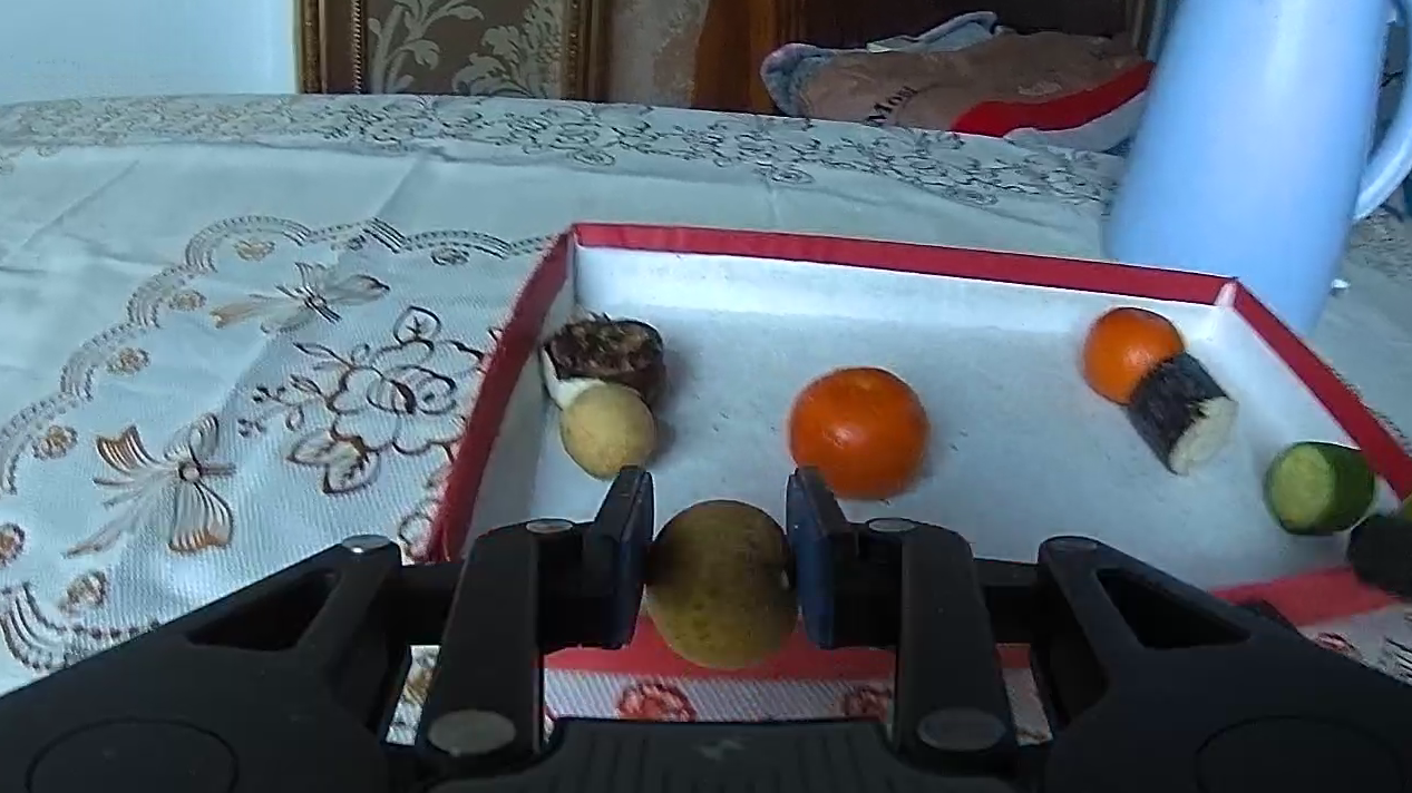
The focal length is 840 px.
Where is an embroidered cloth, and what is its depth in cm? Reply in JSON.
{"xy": [171, 326], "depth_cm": 29.3}
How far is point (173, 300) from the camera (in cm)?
31.2
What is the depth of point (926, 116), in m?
1.063
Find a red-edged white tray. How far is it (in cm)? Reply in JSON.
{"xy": [906, 254], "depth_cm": 34.6}
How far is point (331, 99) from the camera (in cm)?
58.7
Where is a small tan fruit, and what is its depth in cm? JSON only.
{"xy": [607, 429], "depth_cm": 23.8}
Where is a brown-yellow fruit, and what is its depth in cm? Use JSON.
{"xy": [722, 588], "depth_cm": 12.6}
